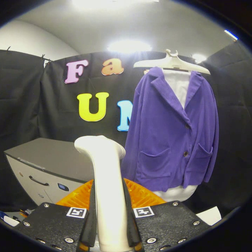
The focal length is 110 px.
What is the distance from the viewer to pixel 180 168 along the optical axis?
1.373 ft

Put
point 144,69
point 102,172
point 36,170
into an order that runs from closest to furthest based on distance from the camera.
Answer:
point 102,172 → point 36,170 → point 144,69

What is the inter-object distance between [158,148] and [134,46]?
3.224 metres

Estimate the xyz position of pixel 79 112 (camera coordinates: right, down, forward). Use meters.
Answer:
(-0.453, -0.154, 1.067)

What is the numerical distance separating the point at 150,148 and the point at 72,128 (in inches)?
34.25

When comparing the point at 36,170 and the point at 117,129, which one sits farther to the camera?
the point at 117,129

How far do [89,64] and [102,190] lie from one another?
130.9 centimetres

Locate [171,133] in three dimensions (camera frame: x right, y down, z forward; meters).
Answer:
(0.186, 0.034, 0.439)

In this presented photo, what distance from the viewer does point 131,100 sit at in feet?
3.467

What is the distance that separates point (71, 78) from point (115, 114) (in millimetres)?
637

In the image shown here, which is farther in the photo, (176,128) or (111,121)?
(111,121)

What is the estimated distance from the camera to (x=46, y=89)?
3.038 feet

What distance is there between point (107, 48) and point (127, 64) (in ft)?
7.934

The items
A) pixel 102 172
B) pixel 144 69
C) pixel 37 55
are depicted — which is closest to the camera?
pixel 102 172

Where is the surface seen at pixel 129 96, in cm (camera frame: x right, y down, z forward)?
(3.4, -32.5, 105.8)

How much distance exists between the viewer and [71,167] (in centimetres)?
33.9

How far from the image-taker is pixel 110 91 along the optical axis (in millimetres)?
1068

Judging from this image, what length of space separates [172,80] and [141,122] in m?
0.249

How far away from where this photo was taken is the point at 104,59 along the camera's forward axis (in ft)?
3.420

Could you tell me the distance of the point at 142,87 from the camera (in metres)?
0.455

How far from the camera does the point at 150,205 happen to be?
7.6 centimetres

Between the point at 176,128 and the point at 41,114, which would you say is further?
the point at 41,114

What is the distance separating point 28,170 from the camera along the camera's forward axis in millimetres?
311
